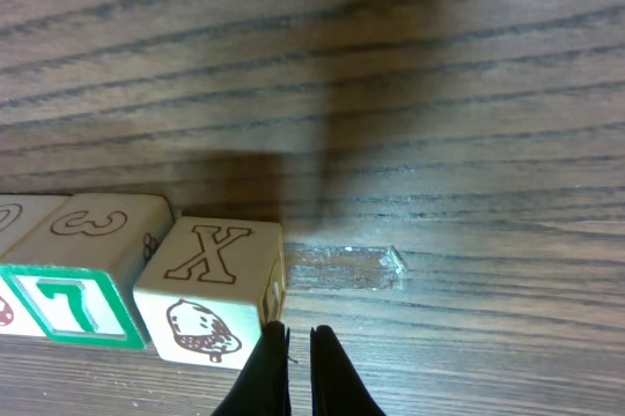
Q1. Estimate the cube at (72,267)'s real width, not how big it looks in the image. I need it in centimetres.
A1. ~3.1 cm.

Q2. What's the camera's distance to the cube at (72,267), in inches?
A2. ~3.3 in.

